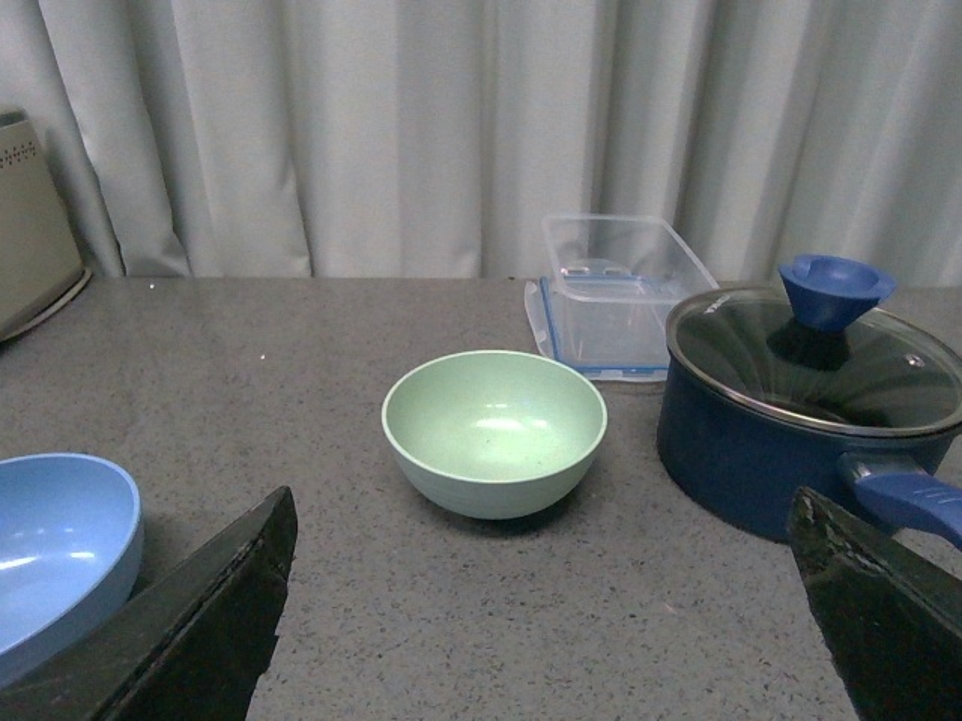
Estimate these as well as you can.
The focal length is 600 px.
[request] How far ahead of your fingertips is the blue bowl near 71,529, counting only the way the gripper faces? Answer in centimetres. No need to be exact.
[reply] It's 17 cm.
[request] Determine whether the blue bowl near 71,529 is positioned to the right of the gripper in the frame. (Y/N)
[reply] N
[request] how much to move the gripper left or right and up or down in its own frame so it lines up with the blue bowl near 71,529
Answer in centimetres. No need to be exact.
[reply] It's 24 cm left and 18 cm down.
